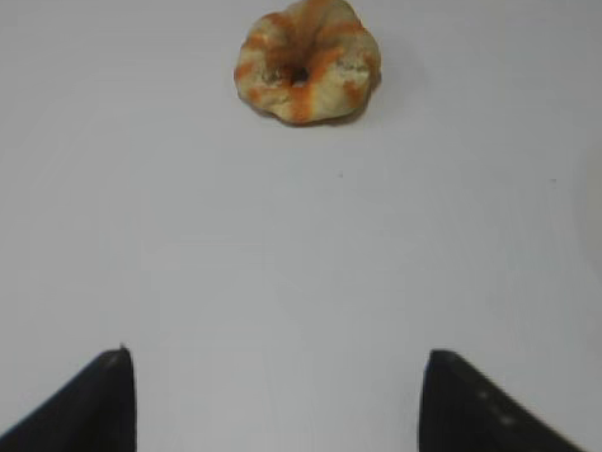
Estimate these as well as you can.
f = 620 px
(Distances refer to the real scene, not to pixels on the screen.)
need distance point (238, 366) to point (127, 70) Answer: roughly 0.279 m
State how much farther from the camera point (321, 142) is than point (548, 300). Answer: roughly 0.080 m
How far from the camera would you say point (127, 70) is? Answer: roughly 0.509 m
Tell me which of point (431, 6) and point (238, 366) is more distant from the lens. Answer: point (431, 6)
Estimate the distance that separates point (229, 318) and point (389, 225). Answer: roughly 0.122 m
